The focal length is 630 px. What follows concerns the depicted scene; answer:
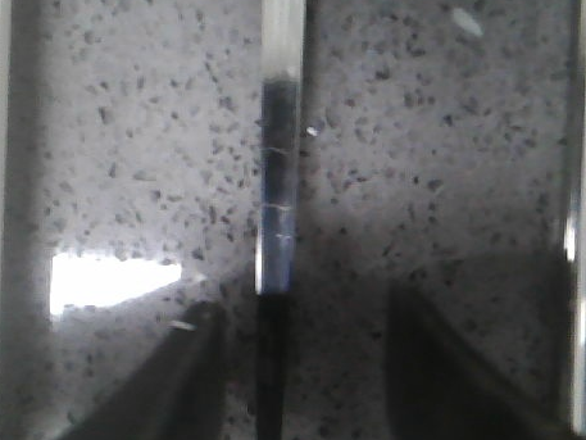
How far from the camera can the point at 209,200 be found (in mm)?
128

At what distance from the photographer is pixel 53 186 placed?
0.13 metres

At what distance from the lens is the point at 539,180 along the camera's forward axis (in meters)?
0.13

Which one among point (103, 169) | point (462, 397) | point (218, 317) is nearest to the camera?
point (462, 397)

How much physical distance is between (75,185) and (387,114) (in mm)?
64

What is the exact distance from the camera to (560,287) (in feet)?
0.42

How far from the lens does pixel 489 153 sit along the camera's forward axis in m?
0.13

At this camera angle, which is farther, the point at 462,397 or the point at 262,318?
the point at 262,318

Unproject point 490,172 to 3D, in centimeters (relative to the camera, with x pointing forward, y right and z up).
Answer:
(12.7, 4.0, 1.0)

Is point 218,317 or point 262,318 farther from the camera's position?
point 262,318

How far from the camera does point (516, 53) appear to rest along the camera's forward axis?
124 millimetres

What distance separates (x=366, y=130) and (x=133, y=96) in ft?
0.15

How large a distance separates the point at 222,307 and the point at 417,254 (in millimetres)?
41

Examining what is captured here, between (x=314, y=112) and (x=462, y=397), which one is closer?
(x=462, y=397)

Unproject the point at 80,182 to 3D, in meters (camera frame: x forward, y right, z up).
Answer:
(0.127, -0.043, 0.008)

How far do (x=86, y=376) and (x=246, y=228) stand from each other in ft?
0.14

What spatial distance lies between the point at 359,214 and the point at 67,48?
6.7 centimetres

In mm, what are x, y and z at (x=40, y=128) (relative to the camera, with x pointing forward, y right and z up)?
(126, -50, 18)

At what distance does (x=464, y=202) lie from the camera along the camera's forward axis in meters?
0.13

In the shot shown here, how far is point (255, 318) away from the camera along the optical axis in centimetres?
13.0

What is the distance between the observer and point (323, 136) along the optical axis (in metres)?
0.13

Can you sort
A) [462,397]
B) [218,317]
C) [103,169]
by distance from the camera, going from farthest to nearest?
[103,169] → [218,317] → [462,397]

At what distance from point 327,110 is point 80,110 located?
0.05 meters
